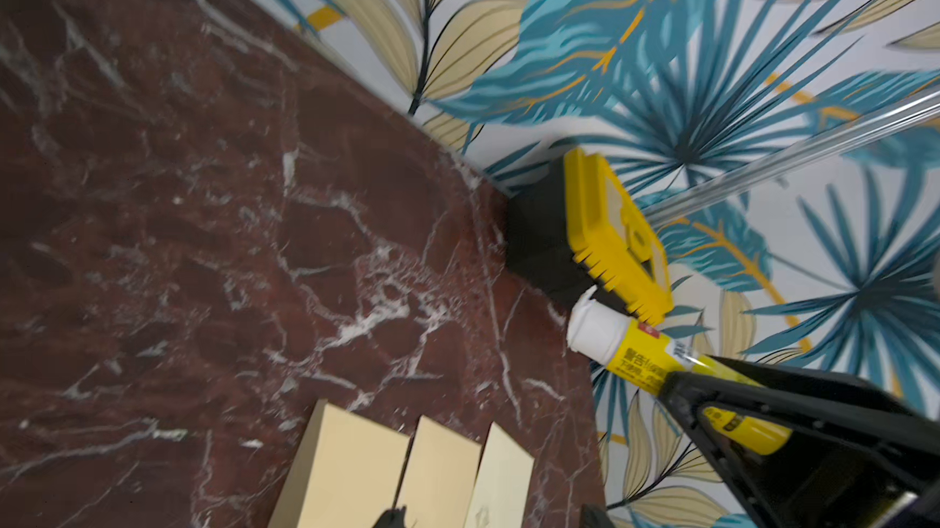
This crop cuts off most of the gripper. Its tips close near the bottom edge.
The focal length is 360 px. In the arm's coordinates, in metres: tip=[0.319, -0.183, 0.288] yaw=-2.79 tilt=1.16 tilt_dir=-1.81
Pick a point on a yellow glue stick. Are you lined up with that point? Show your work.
Yellow glue stick: pixel (638, 354)
Where the gripper would land if lowered vertically: (181, 496)
Gap right in the picture ≈ 0.073 m
Gap up in the picture ≈ 0.055 m
Picture right, in the arm's axes = (cos(yaw), sin(yaw)) = (cos(-2.79), sin(-2.79)) = (-0.939, -0.344)
Picture up, in the arm's axes = (-sin(yaw), cos(yaw)) = (0.344, -0.939)
Move = gap right × picture right + gap up × picture up = 0.073 × (-0.939, -0.344) + 0.055 × (0.344, -0.939) = (-0.050, -0.077) m
New position = tip + move = (0.319, -0.183) + (-0.050, -0.077) = (0.269, -0.260) m
Length of the move = √((-0.050)² + (-0.077)²) = 0.092 m
Lined up (within 0.02 m)? 0.092 ≥ 0.02, so no
